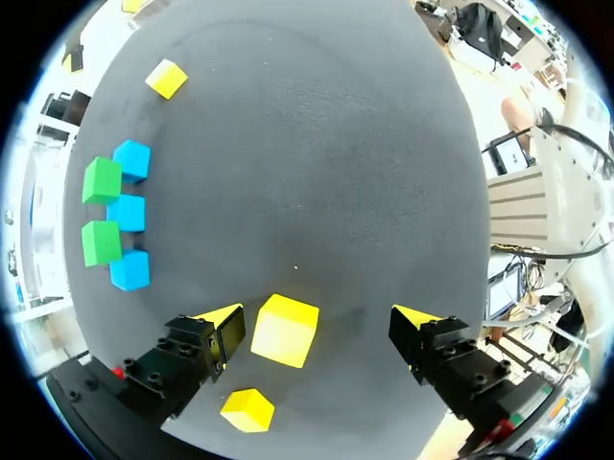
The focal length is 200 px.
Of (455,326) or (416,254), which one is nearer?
(455,326)

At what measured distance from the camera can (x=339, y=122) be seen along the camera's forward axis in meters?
0.120

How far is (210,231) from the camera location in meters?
0.127

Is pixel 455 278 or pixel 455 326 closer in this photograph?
pixel 455 326

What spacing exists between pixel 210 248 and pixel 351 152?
0.115m

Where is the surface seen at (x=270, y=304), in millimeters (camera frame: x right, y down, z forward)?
(-26, 39, 106)

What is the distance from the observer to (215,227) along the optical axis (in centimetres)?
12.7

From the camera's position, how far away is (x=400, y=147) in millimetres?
119

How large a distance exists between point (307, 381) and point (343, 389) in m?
0.030

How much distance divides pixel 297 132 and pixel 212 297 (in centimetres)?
13.1

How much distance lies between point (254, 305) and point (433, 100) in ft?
0.680

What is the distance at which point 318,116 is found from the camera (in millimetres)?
121

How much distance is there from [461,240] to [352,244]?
0.082m

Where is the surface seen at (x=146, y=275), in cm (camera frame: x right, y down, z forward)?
(-14.8, 3.6, 12.7)

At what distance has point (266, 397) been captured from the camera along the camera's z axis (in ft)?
0.424

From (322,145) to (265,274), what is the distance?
3.60 inches

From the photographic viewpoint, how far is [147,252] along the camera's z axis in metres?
0.131

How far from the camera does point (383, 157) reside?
4.71 inches

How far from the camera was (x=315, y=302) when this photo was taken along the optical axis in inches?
4.89

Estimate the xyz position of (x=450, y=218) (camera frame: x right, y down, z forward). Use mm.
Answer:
(93, -11, 118)
